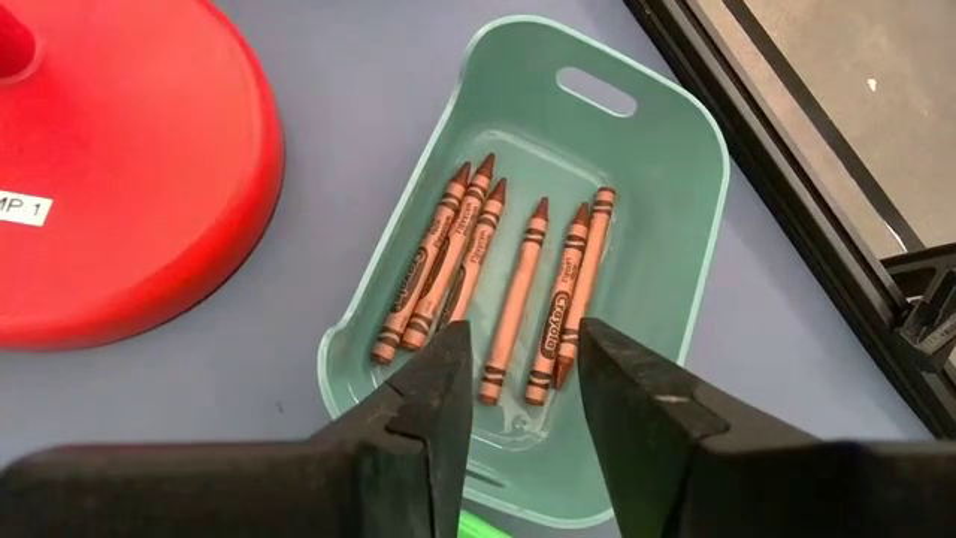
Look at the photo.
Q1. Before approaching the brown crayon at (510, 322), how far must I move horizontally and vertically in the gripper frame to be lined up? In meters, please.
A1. right: 0.002 m, down: 0.035 m

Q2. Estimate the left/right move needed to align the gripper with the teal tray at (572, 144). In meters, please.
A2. right: 0.031 m

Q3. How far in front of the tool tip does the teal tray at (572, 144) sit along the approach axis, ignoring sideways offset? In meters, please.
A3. 0.128 m

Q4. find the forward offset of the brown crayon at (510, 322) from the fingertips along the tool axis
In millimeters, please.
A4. 82 mm

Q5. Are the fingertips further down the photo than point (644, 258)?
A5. yes

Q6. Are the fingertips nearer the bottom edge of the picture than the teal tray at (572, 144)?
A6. yes

